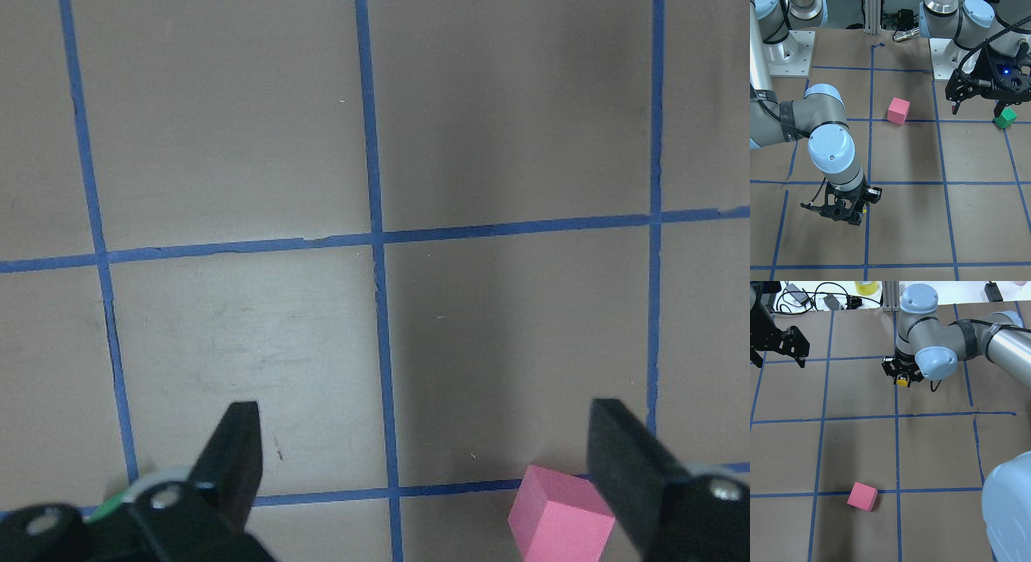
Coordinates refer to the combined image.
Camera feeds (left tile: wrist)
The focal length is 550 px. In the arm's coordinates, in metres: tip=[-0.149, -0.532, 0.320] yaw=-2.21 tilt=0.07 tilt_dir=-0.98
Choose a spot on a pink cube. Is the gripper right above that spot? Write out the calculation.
Pink cube: at (561, 516)
Going straight down, the gripper lands at: (398, 273)
Offset right in the image ~ 0.129 m
Offset up in the image ~ -0.195 m
Image right, in the arm's axes = (cos(yaw), sin(yaw)) = (cos(-2.21), sin(-2.21)) = (-0.597, -0.803)
Image up, in the arm's axes = (-sin(yaw), cos(yaw)) = (0.803, -0.597)
Move = offset right * image right + offset up * image up = 0.129 * (-0.597, -0.803) + (-0.195) * (0.803, -0.597) = (-0.234, 0.013) m
Target = tip + move = (-0.149, -0.532) + (-0.234, 0.013) = (-0.383, -0.519) m
Length of the move = sqrt((-0.234)**2 + 0.013**2) = 0.234 m
Lined up (within 0.02 m)? 0.234 >= 0.02, so no
